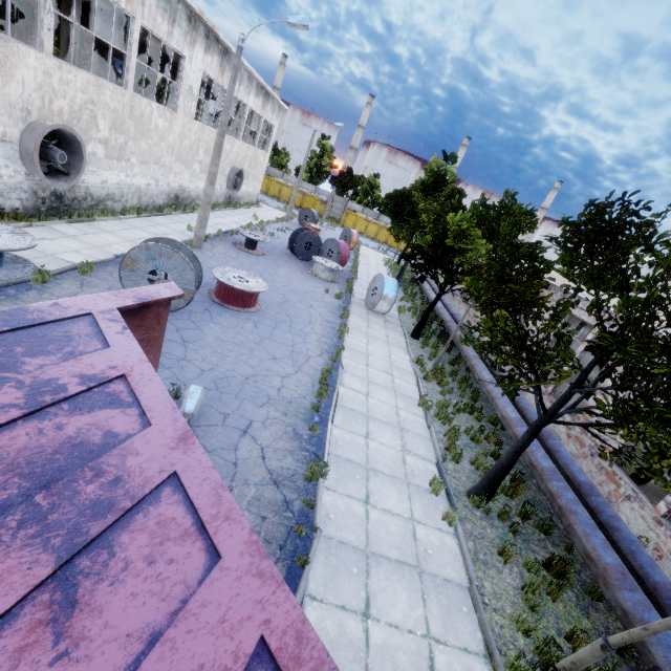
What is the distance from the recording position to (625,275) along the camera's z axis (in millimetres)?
5863

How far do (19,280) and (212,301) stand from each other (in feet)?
16.8

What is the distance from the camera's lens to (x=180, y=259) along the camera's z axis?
9547 mm

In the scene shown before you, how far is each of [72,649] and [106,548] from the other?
1.41 ft

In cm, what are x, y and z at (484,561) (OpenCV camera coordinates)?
(296, 447, 664)

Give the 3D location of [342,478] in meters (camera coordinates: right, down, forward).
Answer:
(0.14, 3.04, 7.13)

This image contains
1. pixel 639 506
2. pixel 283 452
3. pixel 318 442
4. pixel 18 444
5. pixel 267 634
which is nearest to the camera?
pixel 267 634

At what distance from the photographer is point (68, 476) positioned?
2.05 metres

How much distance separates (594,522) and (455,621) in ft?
14.8

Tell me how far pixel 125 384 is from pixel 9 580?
1.57m

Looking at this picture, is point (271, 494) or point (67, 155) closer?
point (271, 494)

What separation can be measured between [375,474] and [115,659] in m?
6.64

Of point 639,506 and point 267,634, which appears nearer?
point 267,634

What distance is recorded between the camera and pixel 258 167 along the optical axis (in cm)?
3397

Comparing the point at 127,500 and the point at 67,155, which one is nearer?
the point at 127,500

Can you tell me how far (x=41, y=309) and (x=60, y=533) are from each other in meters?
2.46

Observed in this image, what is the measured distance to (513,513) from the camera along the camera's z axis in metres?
8.22

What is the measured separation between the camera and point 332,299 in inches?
703

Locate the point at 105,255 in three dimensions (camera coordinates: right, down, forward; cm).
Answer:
(-838, -292, 1221)

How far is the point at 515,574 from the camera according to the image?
21.8ft

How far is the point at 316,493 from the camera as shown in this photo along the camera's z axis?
258 inches

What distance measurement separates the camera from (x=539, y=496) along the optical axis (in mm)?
9250

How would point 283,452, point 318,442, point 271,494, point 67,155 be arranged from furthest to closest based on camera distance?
point 67,155 → point 318,442 → point 283,452 → point 271,494
